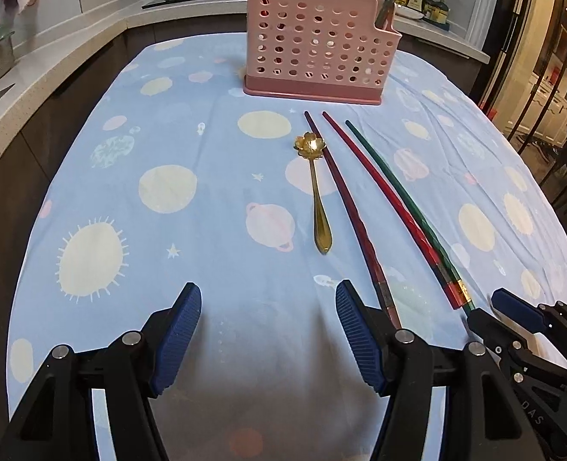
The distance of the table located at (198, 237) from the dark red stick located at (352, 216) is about five inches.
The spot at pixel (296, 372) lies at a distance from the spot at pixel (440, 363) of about three inches.
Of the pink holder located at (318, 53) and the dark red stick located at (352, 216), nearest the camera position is the dark red stick.
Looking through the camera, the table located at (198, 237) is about seven inches away.
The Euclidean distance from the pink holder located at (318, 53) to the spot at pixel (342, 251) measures nine inches.
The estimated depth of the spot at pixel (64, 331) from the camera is five inches.
